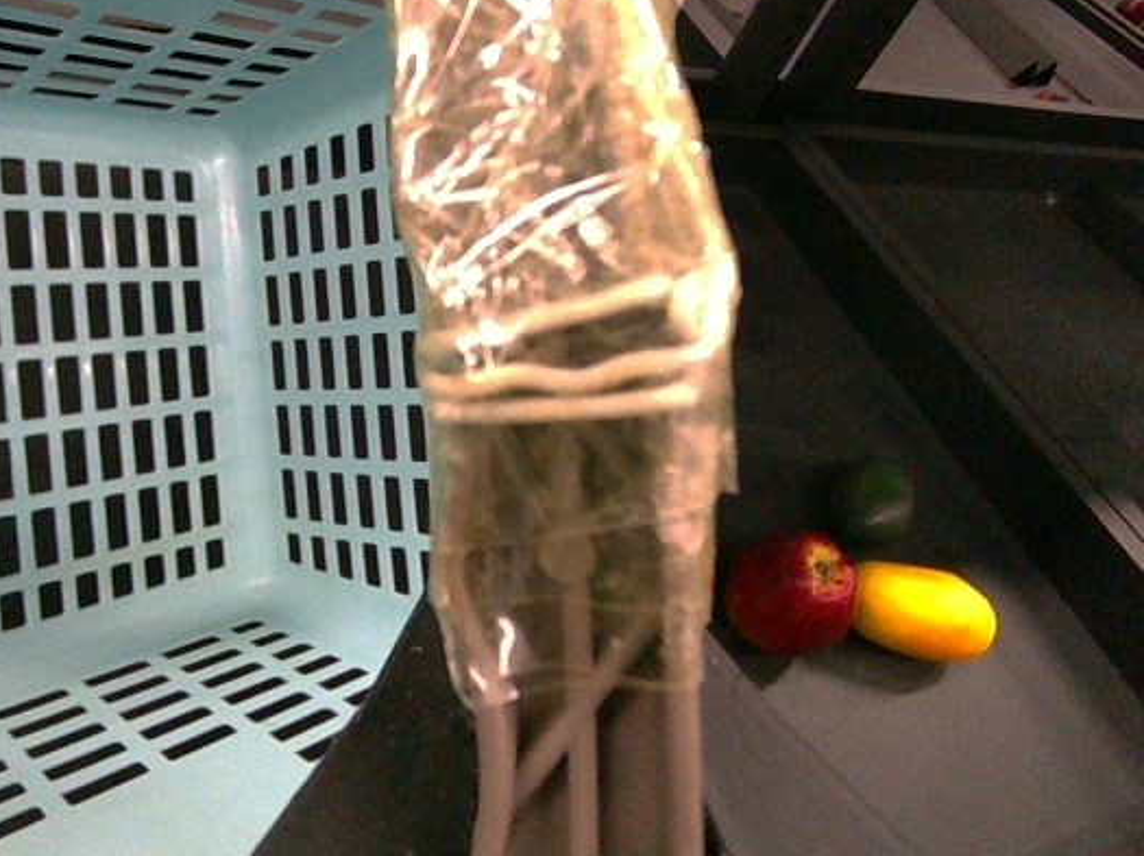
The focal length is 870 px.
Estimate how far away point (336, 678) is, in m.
0.302
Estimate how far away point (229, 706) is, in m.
0.289
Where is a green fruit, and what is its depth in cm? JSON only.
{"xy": [877, 499], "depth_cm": 66.3}
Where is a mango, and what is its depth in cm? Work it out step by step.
Pixel: (925, 610)
Opposite edges: (918, 658), (932, 569)
Size in pixels = sqrt((932 - 918)**2 + (658 - 569)**2) = 90 px
Physical size ~ 6.2 cm
Distance = focal length * physical size / size in pixels = 870 * 6.2 / 90 = 59.9 cm
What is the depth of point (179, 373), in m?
0.353
